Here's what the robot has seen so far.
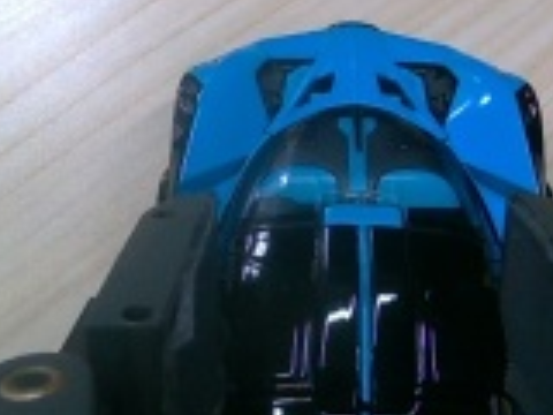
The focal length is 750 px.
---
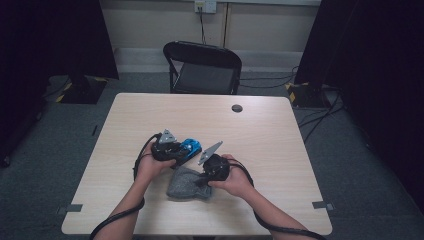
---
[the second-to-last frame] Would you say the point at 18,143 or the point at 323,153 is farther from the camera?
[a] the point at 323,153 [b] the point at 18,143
b
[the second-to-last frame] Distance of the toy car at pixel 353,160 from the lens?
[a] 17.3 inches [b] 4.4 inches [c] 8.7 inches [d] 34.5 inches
b
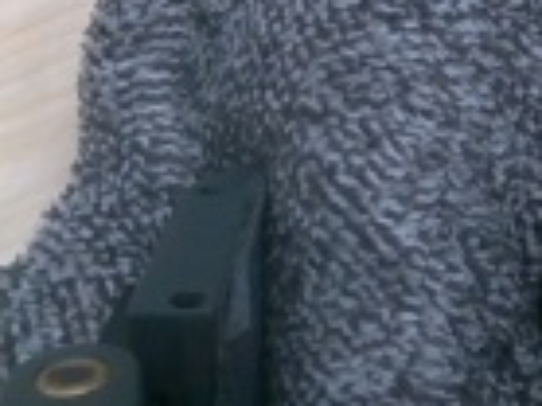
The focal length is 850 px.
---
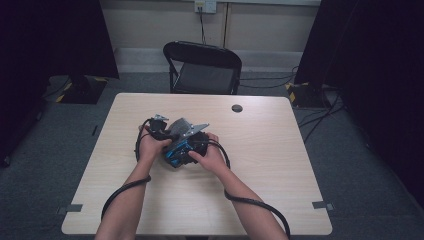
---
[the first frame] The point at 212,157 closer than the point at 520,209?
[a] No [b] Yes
a
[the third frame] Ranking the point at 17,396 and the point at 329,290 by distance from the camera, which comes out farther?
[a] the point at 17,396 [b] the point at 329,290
b
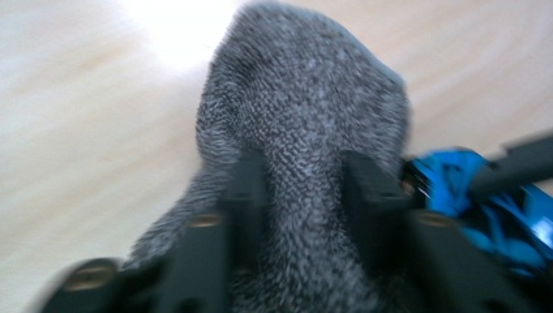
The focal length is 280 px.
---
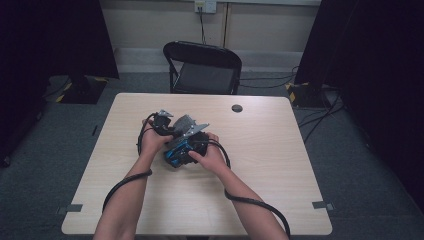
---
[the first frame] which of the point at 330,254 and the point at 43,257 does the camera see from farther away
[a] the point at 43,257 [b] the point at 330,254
a
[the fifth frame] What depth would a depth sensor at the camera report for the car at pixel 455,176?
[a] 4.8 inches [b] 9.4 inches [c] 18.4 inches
a
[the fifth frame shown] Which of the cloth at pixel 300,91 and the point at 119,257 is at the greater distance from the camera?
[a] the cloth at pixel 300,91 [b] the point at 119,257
b
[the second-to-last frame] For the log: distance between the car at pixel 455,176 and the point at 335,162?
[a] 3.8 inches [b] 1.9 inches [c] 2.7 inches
c
